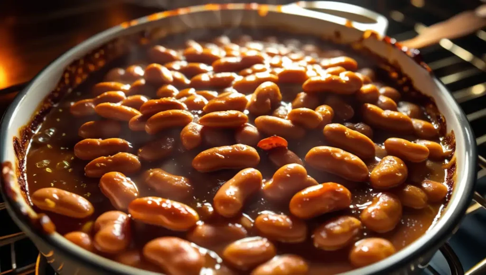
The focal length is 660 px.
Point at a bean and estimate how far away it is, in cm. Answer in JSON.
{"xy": [227, 159], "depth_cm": 17.9}
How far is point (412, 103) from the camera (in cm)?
22.1
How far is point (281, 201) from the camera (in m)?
0.173
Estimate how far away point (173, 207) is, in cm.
16.3
